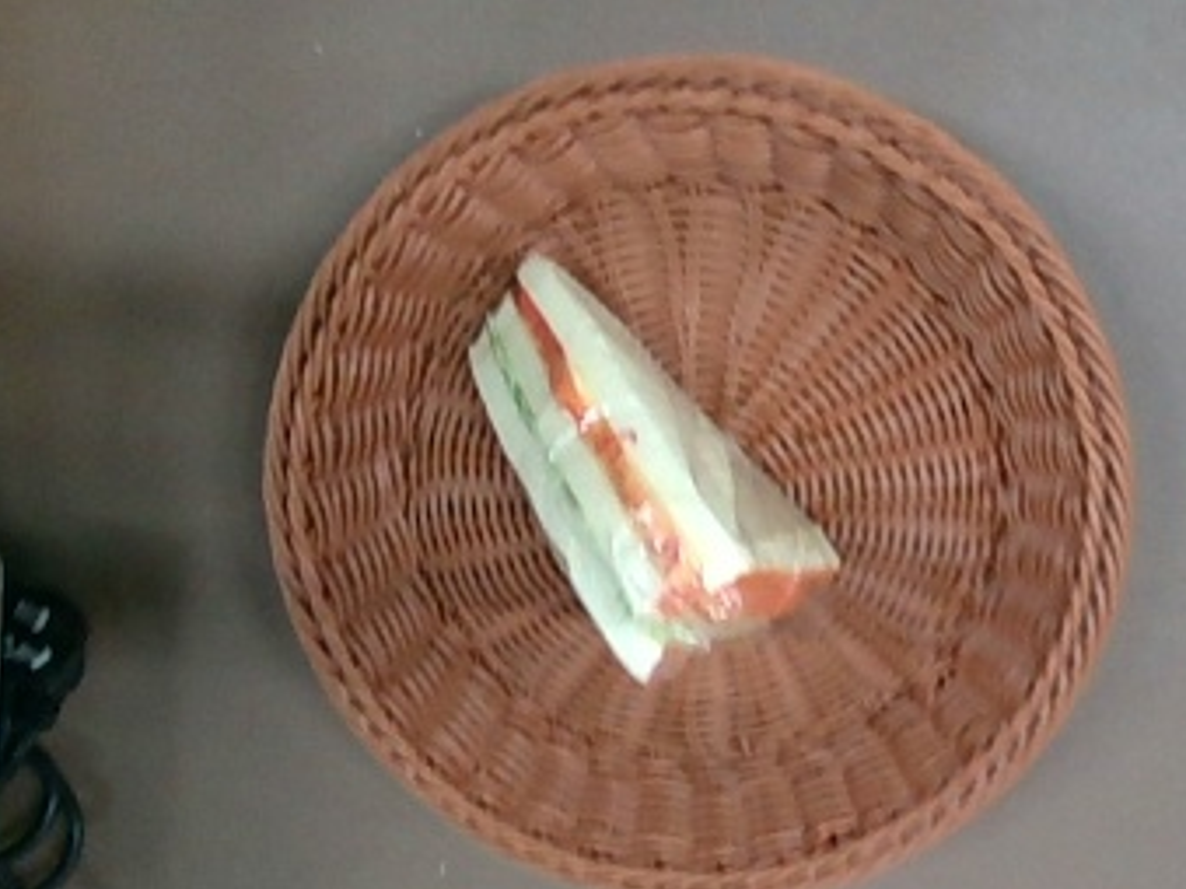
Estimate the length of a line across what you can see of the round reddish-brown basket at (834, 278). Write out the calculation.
Actual size: about 29.0 cm
Opposite edges: (267, 479), (1131, 479)
Size in the image = 1131 - 267 = 864 px
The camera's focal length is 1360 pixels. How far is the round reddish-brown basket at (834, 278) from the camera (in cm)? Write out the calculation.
Depth = focal length * actual size / size in the image = 1360 * 29.0 / 864 = 45.6 cm
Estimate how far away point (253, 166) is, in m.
0.48
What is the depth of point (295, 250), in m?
0.49
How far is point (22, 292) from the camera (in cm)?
49.7
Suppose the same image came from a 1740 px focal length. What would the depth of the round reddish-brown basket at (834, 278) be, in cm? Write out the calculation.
Depth = focal length * actual size / size in the image = 1740 * 29.0 / 864 = 58.4 cm
